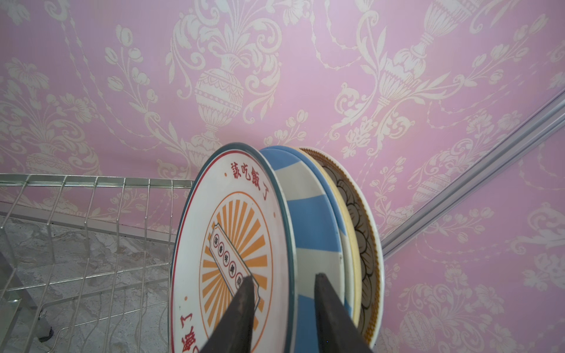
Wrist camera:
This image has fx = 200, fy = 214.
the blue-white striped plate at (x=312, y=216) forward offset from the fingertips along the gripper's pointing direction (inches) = 2.1
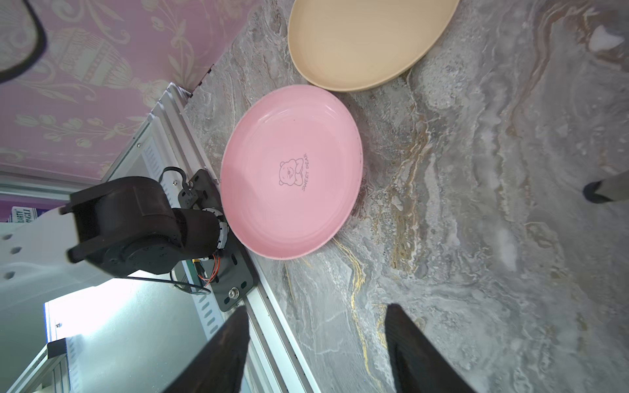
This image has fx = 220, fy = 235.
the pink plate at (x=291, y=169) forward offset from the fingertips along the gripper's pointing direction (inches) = 8.4
